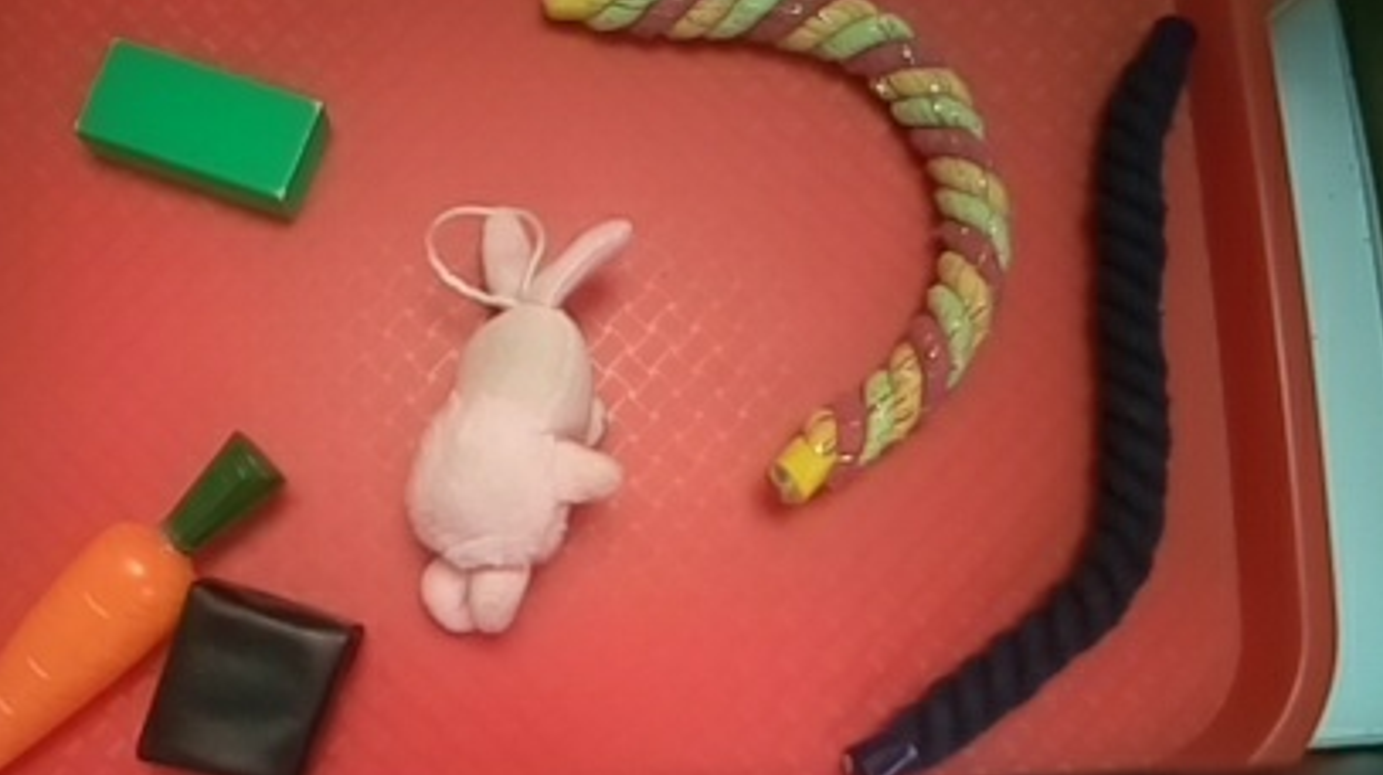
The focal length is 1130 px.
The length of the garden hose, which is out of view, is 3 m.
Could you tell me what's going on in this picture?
Several objects are spread out on a red surface with a raised edge on the right. There's a pale pink plush bunny with a loop near the middle, a green block, an orange carrot and a black squarish object. Two twisted rope-like pieces, one multicoloured and one dark, curve along the right side.
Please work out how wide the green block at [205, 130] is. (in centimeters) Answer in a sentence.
The true width of the green block at [205, 130] is 3.1 centimeters.
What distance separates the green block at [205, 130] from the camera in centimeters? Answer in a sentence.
As far as I can tell, the green block at [205, 130] is 28.4 centimeters from the camera.
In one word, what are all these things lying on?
Tray
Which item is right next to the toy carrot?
A black, square-looking object is right next to the carrot.
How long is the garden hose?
The garden hose is 3 m long.
